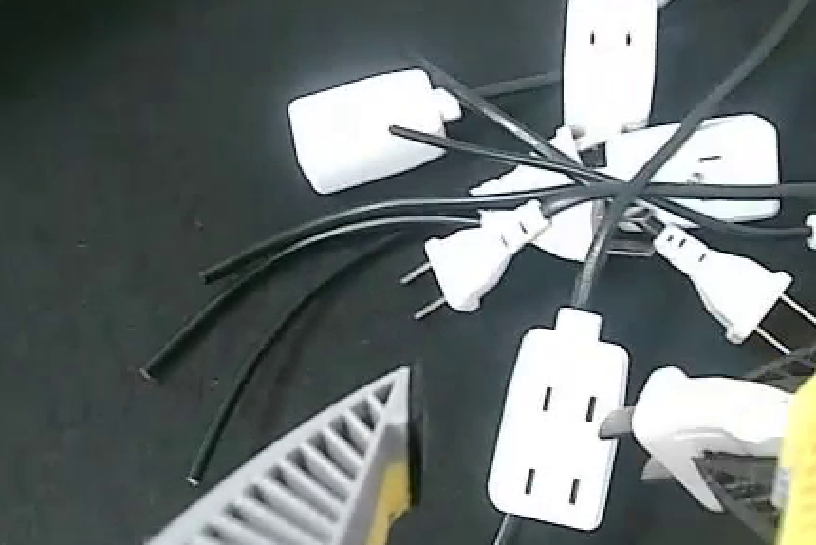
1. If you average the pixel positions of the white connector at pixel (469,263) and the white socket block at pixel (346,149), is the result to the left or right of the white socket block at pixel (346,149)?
Right.
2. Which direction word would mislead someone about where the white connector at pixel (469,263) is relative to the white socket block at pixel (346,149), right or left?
Left.
